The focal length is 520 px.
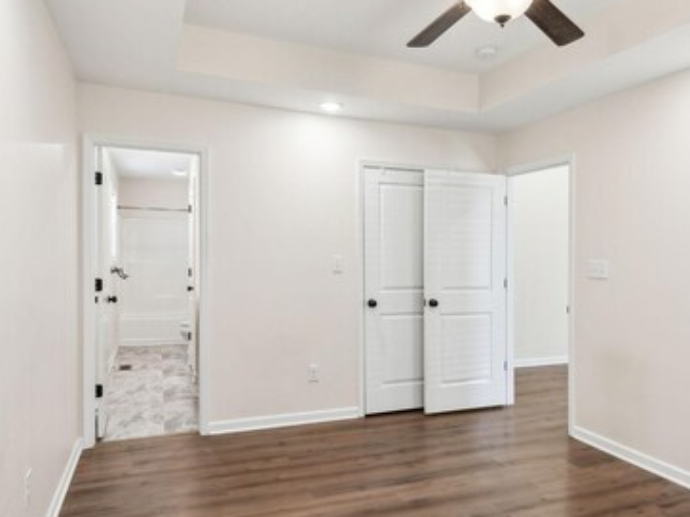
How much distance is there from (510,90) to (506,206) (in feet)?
3.91

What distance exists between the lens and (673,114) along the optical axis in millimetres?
3092

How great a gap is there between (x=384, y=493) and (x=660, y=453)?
1.76m

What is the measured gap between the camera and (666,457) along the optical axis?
122 inches

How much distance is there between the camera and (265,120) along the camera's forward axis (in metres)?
3.99

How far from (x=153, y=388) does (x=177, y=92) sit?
2992 millimetres

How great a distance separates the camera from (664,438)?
3110 millimetres

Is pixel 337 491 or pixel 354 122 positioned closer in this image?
pixel 337 491

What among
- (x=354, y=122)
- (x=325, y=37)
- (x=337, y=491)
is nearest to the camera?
(x=337, y=491)

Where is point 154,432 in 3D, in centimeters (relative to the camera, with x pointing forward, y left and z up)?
(390, 140, -129)

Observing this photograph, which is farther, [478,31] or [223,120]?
[223,120]

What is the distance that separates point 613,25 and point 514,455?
2721mm

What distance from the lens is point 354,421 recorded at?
4.15 metres

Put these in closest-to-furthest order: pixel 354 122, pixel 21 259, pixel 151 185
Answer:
pixel 21 259 → pixel 354 122 → pixel 151 185

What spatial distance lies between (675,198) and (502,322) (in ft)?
6.11

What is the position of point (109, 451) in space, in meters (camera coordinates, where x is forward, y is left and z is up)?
(3.54, 1.57, -1.30)

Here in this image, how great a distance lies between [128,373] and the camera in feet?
19.6

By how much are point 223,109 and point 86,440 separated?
2.50 meters

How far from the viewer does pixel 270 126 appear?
13.1 ft

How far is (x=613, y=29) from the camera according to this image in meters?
2.90

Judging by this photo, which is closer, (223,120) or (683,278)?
(683,278)

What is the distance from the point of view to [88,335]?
11.8ft

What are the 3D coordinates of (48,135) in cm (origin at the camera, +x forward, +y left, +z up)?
(258, 143, 59)
